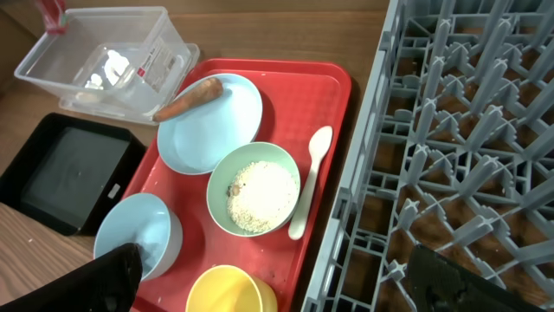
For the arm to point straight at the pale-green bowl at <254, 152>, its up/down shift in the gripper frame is 81 mm down.
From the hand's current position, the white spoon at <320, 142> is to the right.
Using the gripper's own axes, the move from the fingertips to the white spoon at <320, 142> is 60 mm right, 69 mm down and 276 mm forward.
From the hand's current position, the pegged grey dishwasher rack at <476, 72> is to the right.
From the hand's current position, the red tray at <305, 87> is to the right.
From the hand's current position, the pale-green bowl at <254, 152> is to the left.
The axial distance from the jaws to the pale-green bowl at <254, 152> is 270 mm.
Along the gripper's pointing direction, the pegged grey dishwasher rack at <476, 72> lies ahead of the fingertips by 274 mm.
